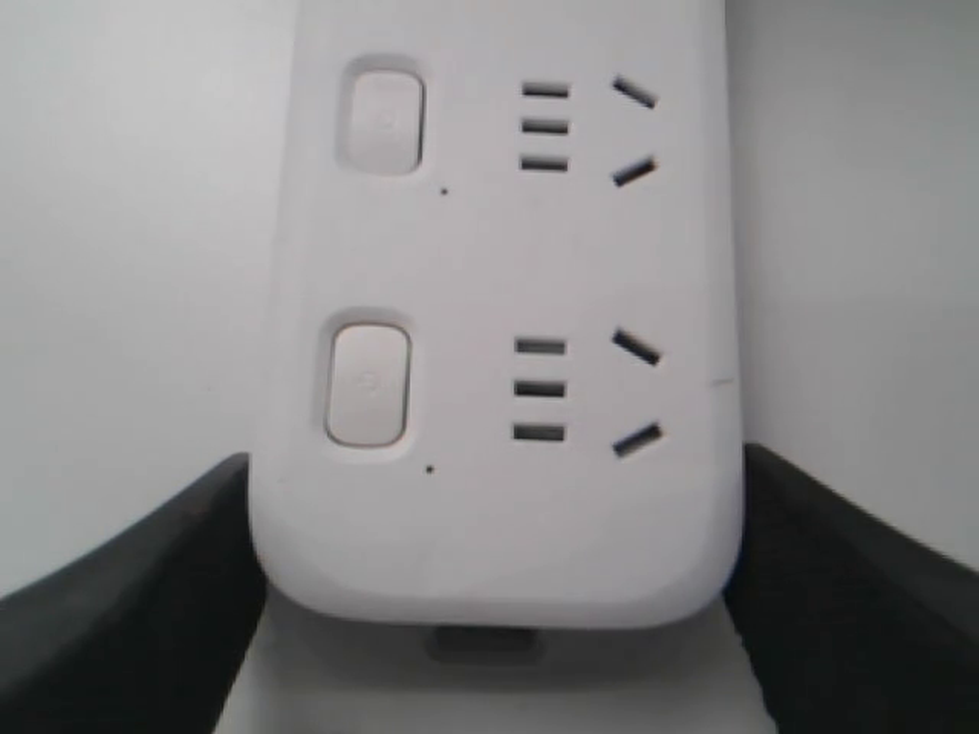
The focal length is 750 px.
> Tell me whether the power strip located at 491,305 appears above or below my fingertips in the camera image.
Above.
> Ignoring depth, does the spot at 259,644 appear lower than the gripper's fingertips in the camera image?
Yes.
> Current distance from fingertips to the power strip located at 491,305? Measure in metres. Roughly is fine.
0.04 m.
